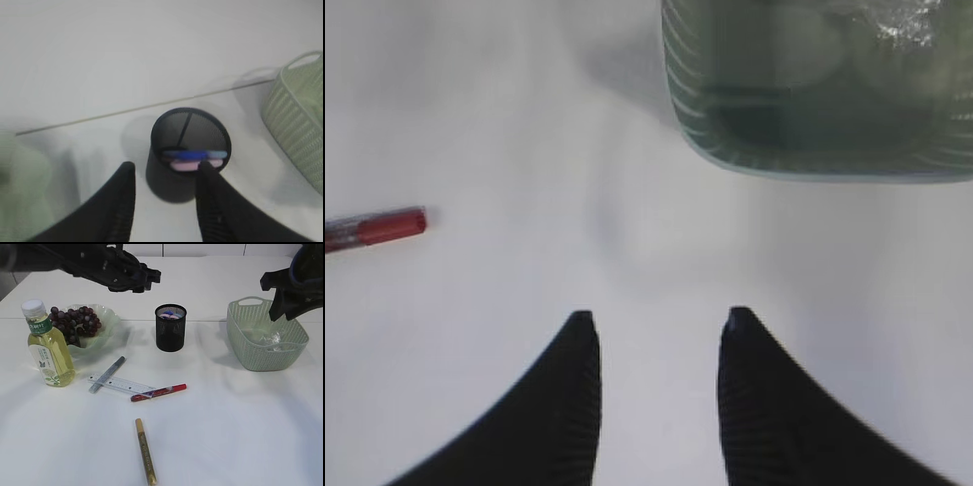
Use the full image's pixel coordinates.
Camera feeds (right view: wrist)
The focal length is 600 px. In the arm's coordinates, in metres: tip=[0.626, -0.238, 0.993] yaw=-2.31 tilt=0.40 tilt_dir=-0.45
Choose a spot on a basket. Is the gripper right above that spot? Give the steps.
Basket: at (853, 51)
Where the gripper would land: (694, 233)
Offset right in the picture ~ 0.081 m
Offset up in the picture ~ 0.093 m
Picture right, in the arm's axes = (cos(yaw), sin(yaw)) = (cos(-2.31), sin(-2.31)) = (-0.674, -0.739)
Picture up, in the arm's axes = (-sin(yaw), cos(yaw)) = (0.739, -0.674)
Move = offset right * picture right + offset up * picture up = 0.081 * (-0.674, -0.739) + 0.093 * (0.739, -0.674) = (0.014, -0.123) m
Goal = tip + move = (0.626, -0.238) + (0.014, -0.123) = (0.640, -0.361) m
Length of the move = sqrt(0.014**2 + (-0.123)**2) = 0.124 m
Lined up (within 0.02 m)? 0.124 >= 0.02, so no
